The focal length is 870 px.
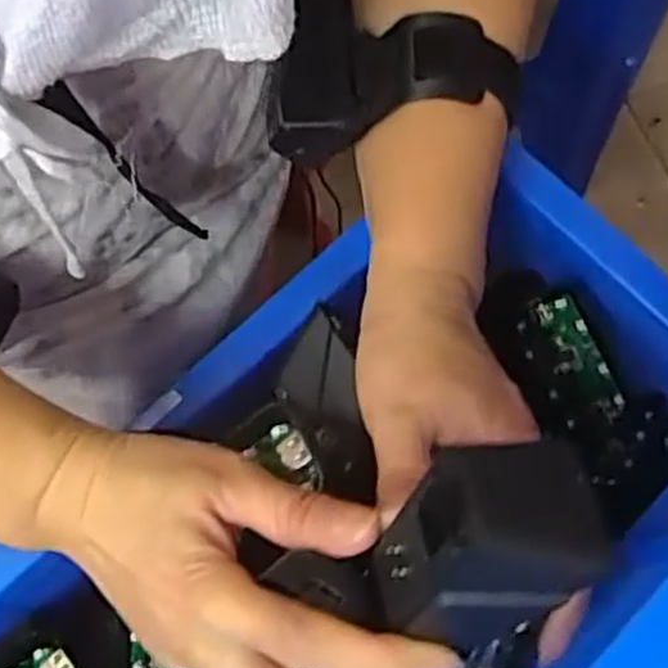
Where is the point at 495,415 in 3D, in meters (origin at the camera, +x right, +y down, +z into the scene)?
(0.056, 0.029, 0.302)

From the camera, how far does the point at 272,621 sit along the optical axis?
0.804 ft

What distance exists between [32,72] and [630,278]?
26.9 cm

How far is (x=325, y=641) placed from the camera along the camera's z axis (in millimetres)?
237

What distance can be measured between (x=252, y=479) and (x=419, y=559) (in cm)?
6.9

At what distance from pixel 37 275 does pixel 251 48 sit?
0.156 metres

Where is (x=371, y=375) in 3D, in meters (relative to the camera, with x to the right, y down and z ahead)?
(0.013, 0.016, 0.316)

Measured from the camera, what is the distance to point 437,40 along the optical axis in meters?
0.352

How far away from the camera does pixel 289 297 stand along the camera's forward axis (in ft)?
1.297

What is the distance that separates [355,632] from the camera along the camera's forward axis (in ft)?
0.775

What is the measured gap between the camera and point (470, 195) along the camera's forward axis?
0.347 m

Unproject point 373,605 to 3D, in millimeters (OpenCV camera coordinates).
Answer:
(11, 81, 249)

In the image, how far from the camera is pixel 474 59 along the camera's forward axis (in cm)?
35.5

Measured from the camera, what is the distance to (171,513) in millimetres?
272

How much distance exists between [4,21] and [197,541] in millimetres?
158

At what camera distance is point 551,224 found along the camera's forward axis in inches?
16.51
